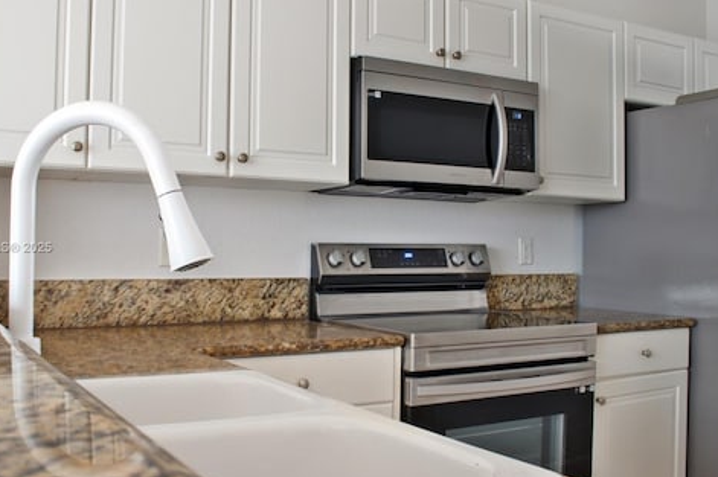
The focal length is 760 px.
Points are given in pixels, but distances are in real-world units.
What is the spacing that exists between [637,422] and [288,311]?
1382mm

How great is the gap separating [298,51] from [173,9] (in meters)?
0.42

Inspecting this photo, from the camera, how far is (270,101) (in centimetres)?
239

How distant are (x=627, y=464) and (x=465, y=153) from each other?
1.31m

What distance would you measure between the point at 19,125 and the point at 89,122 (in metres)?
0.91

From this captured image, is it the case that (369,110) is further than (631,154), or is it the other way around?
(631,154)

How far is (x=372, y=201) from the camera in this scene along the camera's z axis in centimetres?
300

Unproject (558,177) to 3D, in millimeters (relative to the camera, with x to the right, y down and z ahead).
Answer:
(799, -244, 3055)

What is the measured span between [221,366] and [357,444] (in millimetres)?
608

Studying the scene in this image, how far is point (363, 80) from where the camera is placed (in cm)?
253

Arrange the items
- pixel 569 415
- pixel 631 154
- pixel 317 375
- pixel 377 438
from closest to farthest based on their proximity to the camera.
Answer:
pixel 377 438 → pixel 317 375 → pixel 569 415 → pixel 631 154

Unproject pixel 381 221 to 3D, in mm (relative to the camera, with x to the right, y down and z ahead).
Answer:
(91, -66, 3021)

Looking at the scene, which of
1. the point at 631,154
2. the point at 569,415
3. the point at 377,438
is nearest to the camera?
the point at 377,438

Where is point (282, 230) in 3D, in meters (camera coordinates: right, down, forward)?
(-0.28, -0.03, 2.79)

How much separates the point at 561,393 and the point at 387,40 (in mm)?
1355

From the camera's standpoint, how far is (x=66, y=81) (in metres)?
2.09

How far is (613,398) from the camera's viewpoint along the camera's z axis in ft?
9.23

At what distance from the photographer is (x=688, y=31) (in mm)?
4039

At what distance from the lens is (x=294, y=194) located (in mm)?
2817

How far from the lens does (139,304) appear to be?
249cm

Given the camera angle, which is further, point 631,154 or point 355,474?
point 631,154

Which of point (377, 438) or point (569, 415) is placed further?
point (569, 415)

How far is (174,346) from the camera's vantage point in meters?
1.97
